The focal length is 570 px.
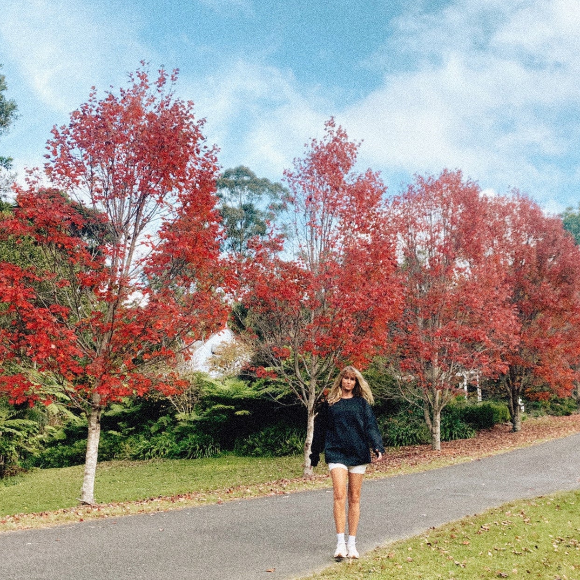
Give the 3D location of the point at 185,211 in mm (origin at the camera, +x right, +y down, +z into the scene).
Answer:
(-1896, -1431, 10297)

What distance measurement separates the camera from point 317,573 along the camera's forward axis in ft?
16.8

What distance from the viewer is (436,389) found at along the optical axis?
18.4 m

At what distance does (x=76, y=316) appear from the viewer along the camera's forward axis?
10.4 m

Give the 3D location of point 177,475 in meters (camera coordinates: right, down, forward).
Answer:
(-3.53, 5.80, 17.67)

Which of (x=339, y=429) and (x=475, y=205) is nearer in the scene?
(x=339, y=429)

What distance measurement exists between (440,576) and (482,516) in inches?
118

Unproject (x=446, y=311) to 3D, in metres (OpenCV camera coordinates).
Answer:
(4.99, 0.69, 17.99)

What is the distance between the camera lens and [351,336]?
1289 centimetres

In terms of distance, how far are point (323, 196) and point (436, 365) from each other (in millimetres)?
7490

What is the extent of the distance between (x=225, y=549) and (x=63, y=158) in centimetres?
705

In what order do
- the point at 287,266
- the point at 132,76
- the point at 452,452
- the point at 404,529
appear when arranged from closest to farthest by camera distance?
1. the point at 404,529
2. the point at 132,76
3. the point at 287,266
4. the point at 452,452

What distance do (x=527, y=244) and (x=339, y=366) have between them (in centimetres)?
1188

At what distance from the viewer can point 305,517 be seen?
773 cm

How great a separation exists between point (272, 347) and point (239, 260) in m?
2.37

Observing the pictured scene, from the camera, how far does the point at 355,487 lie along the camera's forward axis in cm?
549

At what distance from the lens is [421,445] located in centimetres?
2053

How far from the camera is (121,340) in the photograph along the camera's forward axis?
982 cm

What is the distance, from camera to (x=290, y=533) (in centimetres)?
676

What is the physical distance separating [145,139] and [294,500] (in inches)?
263

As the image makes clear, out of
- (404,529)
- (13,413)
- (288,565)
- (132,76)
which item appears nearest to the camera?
(288,565)

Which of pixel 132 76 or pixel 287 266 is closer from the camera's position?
pixel 132 76
